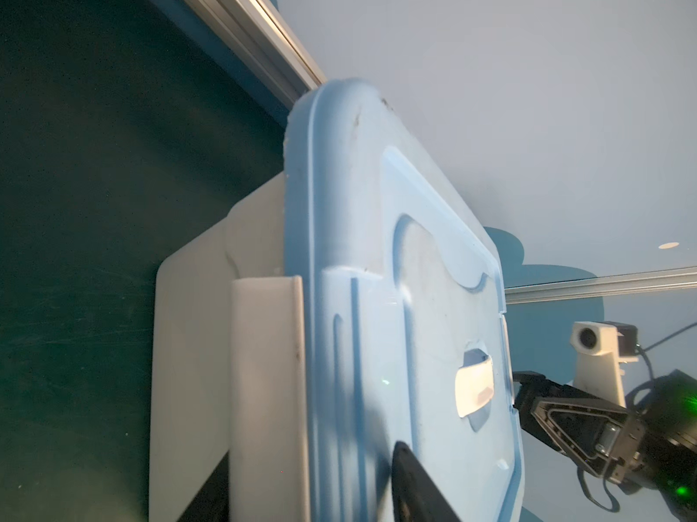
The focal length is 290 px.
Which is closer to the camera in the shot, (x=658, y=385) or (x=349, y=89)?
(x=349, y=89)

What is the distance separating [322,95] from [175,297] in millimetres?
143

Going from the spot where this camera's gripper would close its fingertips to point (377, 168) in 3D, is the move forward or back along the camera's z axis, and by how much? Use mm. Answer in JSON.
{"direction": "forward", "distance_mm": 22}

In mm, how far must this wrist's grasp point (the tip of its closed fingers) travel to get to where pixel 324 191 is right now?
78

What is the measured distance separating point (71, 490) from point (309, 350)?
0.605 feet

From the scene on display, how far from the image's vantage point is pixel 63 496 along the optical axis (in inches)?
5.26

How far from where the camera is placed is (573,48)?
283 millimetres

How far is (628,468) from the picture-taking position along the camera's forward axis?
0.305m

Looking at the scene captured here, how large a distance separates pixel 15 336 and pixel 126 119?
0.477 feet

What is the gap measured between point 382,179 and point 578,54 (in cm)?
28.2

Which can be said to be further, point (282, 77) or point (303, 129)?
point (282, 77)

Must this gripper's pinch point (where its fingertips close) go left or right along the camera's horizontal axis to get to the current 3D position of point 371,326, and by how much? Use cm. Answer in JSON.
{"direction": "right", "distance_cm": 1.7}

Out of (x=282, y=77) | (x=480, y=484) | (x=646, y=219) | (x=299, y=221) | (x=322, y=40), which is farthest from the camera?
(x=646, y=219)

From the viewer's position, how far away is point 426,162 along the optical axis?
160 millimetres

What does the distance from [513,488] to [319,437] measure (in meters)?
0.281

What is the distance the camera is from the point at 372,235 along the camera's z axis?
97mm

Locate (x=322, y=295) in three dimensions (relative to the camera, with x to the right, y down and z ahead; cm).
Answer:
(-0.8, 0.9, 7.9)

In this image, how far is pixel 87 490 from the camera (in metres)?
0.142

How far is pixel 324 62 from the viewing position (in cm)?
28.8

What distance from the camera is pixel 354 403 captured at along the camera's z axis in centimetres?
7.6

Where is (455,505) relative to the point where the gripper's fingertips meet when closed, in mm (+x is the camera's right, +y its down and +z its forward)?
(65, 58, 58)

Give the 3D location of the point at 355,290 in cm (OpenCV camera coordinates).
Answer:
(0.2, 0.8, 8.5)

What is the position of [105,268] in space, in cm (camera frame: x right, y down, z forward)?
(-15.5, 0.4, 17.1)

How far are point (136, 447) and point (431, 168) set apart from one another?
0.239 meters

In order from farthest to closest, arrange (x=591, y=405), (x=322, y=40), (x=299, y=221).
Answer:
(x=591, y=405) → (x=322, y=40) → (x=299, y=221)

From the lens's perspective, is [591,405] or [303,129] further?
[591,405]

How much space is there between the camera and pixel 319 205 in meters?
0.088
